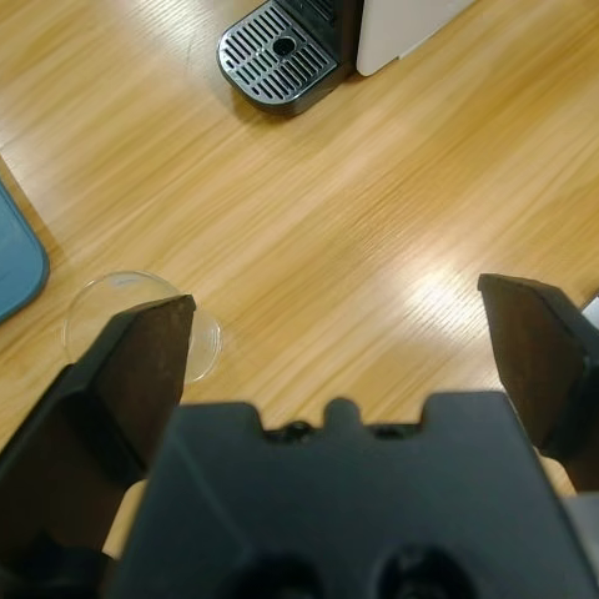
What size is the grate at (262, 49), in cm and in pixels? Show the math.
True size ≈ 8.0 cm
Edge pixels: (237, 24), (305, 92)
Apparent size = √((305 − 237)² + (92 − 24)²) = 96 px
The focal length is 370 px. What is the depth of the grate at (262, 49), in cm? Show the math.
Distance = focal length × true size / apparent size = 370 × 8.0 / 96 = 30.8 cm
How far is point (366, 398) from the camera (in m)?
0.295
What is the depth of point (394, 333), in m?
0.302
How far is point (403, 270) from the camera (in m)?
0.309
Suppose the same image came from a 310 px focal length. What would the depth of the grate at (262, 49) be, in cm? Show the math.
Distance = focal length × true size / apparent size = 310 × 8.0 / 96 = 25.8 cm
